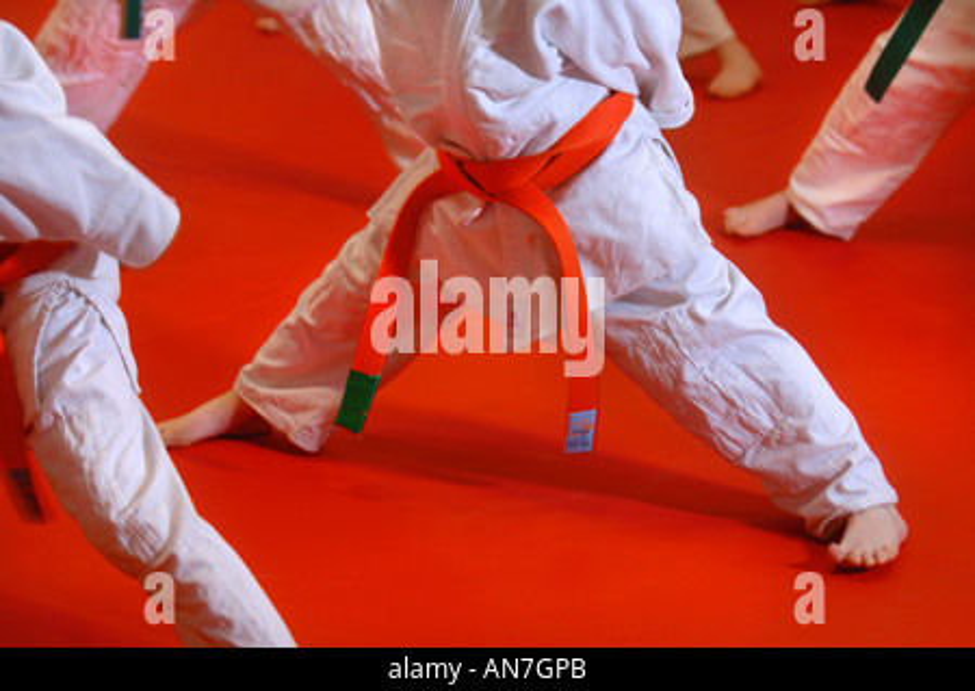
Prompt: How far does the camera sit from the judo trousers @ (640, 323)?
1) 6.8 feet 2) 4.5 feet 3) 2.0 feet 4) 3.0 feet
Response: 1) 6.8 feet

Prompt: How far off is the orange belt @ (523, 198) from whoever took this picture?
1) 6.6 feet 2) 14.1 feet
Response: 1) 6.6 feet

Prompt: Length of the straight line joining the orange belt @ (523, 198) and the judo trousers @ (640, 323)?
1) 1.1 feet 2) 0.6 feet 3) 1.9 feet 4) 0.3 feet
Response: 2) 0.6 feet

